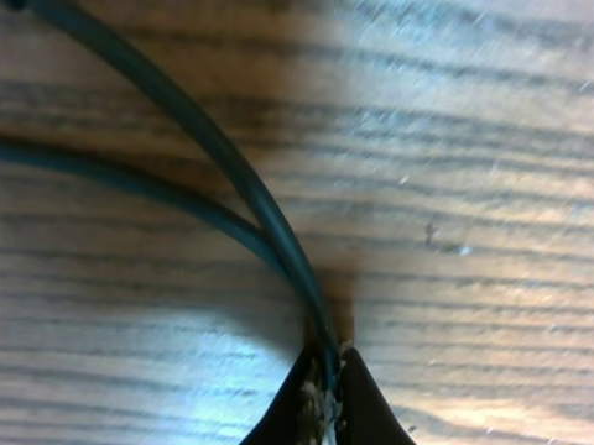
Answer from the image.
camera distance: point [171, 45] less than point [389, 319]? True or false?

true

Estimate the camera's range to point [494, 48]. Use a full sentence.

The distance between the camera and point [494, 48] comes out to 6.9 cm.

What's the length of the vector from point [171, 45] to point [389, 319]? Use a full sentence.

Point [171, 45] and point [389, 319] are 7.1 cm apart.

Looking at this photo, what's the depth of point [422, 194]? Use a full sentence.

The estimated depth of point [422, 194] from the camera is 8.0 cm.

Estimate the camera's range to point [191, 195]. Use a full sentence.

The camera sees point [191, 195] at a depth of 7.6 cm.

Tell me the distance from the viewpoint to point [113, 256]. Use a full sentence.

The range from the camera to point [113, 256] is 8.1 cm.

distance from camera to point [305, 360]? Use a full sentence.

Looking through the camera, point [305, 360] is about 8.2 cm away.

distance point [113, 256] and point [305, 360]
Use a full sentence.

Point [305, 360] lies at a distance from point [113, 256] of about 4.3 cm.

